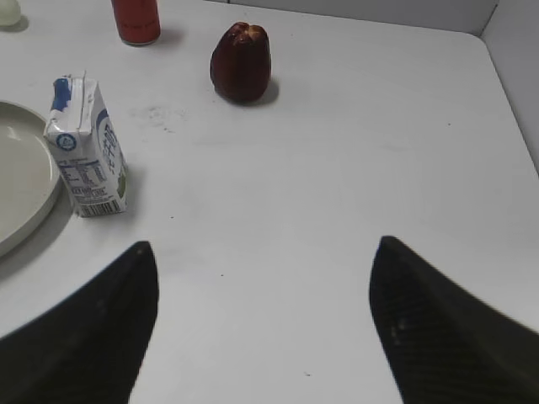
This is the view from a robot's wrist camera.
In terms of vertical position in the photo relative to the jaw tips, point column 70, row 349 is further down.
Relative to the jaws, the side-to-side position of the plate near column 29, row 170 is 8.5 inches left.
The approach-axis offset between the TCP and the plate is 10.4 inches.
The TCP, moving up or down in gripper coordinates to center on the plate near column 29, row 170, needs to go 2.9 inches down.
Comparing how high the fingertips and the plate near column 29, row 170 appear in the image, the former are lower.
